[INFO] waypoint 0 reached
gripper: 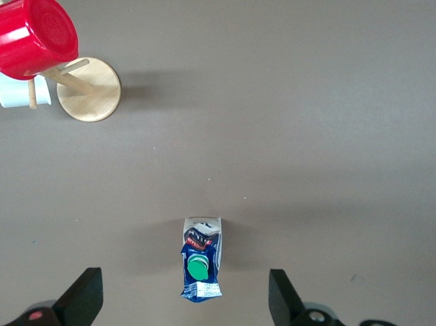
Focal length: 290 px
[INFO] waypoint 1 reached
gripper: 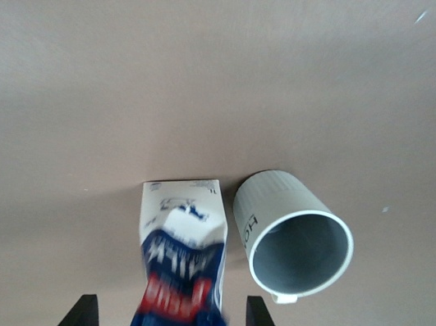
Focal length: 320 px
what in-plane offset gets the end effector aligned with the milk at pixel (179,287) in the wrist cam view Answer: 0.1 inches to the right and 0.6 inches up to line up with the milk at pixel (179,287).
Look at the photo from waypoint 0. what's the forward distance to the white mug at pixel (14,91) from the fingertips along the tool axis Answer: Close to 9.9 inches.
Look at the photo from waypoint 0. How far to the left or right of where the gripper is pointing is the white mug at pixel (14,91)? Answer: 10.2 inches to the left or so.
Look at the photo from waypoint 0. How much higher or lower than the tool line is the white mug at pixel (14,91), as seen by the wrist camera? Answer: Looks like 6.5 inches up.
